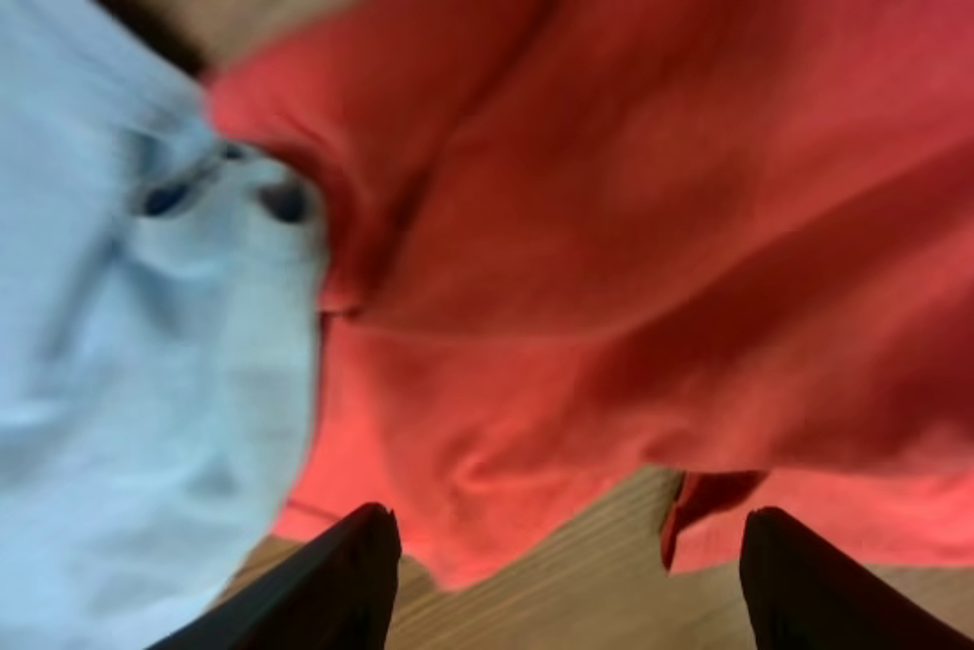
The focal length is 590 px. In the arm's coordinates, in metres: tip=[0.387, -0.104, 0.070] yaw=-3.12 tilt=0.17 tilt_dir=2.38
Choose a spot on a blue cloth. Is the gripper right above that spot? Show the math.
Blue cloth: at (163, 244)
Spot straight below the gripper: (540, 335)
Gap right in the image ≈ -0.082 m
Gap up in the image ≈ 0.027 m
Image right, in the arm's axes = (cos(yaw), sin(yaw)) = (cos(-3.12), sin(-3.12)) = (-1.000, -0.022)
Image up, in the arm's axes = (-sin(yaw), cos(yaw)) = (0.022, -1.000)
Move = gap right · image right + gap up · image up = -0.082 · (-1.000, -0.022) + 0.027 · (0.022, -1.000) = (0.083, -0.025) m
Target = tip + move = (0.387, -0.104) + (0.083, -0.025) = (0.470, -0.129) m
Distance to move = √(0.083² + (-0.025)²) = 0.087 m
Lined up (within 0.02 m)? 0.087 ≥ 0.02, so no
